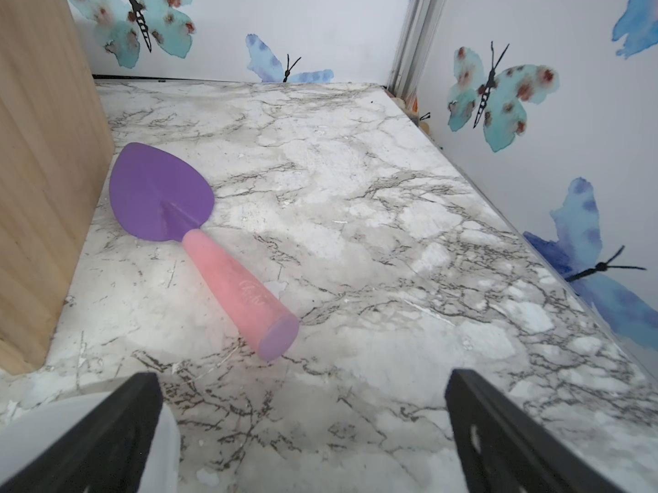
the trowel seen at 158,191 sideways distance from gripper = Left 112 millimetres
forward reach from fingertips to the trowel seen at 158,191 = 167 millimetres
